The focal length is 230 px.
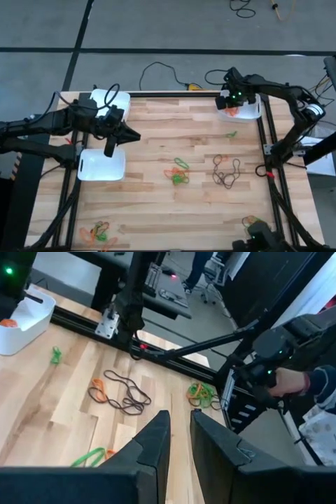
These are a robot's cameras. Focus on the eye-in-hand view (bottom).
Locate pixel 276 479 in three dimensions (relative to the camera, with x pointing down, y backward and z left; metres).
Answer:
(0.018, -0.041, -0.019)

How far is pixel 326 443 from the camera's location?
2.17 meters

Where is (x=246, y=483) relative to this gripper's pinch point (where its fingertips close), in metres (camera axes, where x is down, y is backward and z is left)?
(0.004, 0.058, -0.012)

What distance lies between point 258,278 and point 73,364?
14.616 feet

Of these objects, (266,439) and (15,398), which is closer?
(15,398)

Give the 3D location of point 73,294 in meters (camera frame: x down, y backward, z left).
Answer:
(-0.987, -2.632, 1.121)

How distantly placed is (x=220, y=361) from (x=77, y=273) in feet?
7.50

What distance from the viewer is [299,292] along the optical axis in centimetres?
60.4

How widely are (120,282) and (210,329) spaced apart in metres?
3.12

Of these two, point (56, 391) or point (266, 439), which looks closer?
point (56, 391)

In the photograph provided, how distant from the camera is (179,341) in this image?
303.0 cm

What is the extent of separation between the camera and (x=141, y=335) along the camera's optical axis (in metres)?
0.82

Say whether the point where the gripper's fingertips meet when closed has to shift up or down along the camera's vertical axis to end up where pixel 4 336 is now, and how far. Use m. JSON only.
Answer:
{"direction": "up", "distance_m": 0.105}

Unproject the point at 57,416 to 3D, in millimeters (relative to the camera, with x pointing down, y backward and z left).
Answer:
(77, -440, 219)

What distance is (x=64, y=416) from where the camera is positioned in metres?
0.45

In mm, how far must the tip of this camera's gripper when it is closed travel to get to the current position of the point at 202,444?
27

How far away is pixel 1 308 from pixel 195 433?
17.68 inches

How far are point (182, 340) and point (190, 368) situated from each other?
233.7 cm

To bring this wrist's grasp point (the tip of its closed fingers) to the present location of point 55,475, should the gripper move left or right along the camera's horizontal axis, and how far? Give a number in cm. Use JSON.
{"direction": "left", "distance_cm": 2.4}

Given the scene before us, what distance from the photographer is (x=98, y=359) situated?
2.041ft

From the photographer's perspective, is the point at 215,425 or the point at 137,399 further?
the point at 137,399

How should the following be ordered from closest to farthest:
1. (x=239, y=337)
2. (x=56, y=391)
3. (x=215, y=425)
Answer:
(x=215, y=425), (x=56, y=391), (x=239, y=337)

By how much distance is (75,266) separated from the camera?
3216 millimetres

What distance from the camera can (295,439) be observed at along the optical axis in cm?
254.6

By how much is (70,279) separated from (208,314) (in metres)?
2.61

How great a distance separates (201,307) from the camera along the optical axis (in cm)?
461.2

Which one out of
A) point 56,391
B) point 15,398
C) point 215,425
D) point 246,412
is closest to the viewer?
point 215,425
